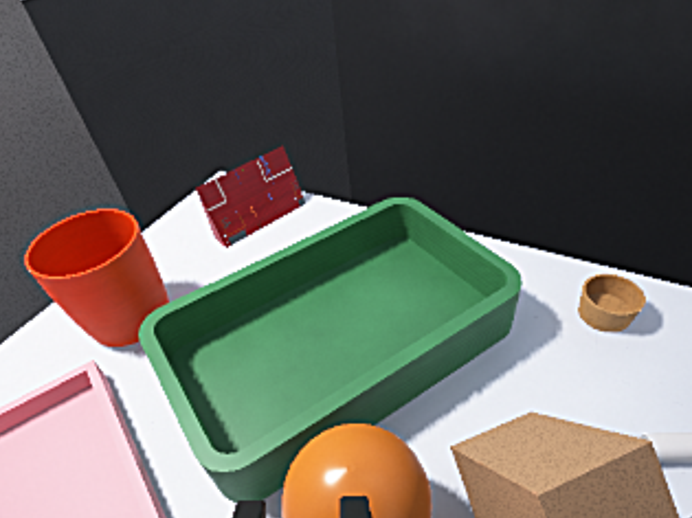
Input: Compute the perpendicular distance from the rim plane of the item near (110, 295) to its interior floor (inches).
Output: 2.6
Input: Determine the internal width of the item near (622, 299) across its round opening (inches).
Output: 1.3
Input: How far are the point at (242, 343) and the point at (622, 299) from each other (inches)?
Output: 10.1
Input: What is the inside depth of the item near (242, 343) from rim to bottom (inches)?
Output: 1.2
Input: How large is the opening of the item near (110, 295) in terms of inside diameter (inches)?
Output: 2.6
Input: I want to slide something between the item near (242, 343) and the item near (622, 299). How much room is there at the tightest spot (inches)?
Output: 1.7
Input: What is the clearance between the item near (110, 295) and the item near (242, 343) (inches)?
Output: 0.9
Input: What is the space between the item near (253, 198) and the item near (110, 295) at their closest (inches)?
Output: 2.5
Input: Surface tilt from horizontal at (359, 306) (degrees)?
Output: 0
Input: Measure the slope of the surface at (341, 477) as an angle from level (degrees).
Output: 9
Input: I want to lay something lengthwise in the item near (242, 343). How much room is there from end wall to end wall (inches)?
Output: 7.8
